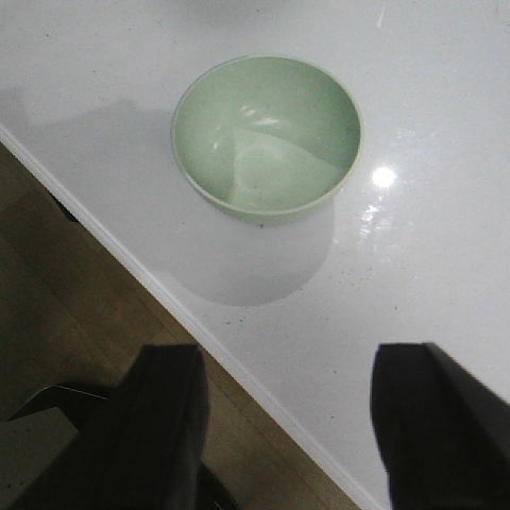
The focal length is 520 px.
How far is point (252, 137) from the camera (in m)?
0.43
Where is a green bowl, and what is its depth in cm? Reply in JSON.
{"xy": [267, 128], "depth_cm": 43.3}
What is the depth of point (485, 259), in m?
0.39
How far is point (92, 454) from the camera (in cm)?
7.8
